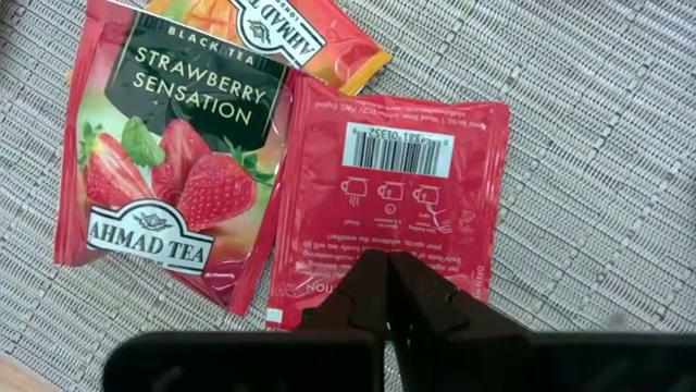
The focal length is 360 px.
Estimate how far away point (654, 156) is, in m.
0.103
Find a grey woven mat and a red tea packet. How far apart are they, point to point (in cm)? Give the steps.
Grey woven mat: at (587, 163), depth ~ 10.4 cm
Red tea packet: at (392, 196), depth ~ 9.9 cm
Difference across the image ~ 5.9 cm
Depth difference = 10.4 - 9.9 = 0.5 cm
Straight-line distance = sqrt(difference across the image**2 + depth difference**2) = sqrt(5.9**2 + 0.5**2) = 5.9 cm
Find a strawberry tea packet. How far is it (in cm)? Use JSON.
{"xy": [174, 152], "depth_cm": 9.4}
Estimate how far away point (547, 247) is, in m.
0.105
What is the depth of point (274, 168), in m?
0.100
